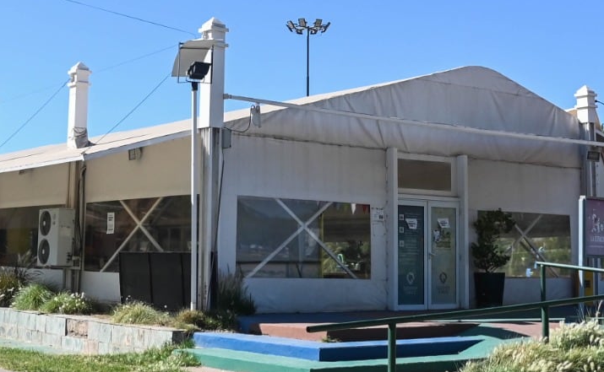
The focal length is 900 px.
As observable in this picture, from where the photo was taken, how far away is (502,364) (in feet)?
29.4

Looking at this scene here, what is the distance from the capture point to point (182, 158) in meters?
15.4

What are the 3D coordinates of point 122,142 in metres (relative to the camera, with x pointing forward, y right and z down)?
(15.21, -3.08, -0.74)

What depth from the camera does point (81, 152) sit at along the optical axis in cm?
1512

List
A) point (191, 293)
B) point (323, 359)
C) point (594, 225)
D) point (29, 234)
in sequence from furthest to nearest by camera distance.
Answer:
point (29, 234), point (594, 225), point (191, 293), point (323, 359)

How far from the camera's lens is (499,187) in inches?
741

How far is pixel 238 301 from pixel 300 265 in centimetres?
176

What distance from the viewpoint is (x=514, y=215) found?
62.3ft

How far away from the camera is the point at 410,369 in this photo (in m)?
11.0

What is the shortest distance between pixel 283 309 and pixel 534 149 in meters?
7.04

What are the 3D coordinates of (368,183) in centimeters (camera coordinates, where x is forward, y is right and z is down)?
(1674, 122, -5)

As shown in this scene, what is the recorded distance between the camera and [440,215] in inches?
702

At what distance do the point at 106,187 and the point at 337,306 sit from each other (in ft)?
16.9

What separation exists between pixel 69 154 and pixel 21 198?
14.8ft

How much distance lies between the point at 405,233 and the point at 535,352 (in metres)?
8.17

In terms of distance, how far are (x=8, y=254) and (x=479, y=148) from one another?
10961mm

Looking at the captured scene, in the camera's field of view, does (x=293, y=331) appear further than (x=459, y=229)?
No

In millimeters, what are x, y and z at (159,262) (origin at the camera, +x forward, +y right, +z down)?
(14848, -2370, 1276)

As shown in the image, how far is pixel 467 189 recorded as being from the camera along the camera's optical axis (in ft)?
59.6

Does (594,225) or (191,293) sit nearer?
(191,293)

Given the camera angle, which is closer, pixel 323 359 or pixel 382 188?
pixel 323 359

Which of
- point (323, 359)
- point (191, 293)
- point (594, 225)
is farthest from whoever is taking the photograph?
point (594, 225)

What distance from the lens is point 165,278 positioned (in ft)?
48.2
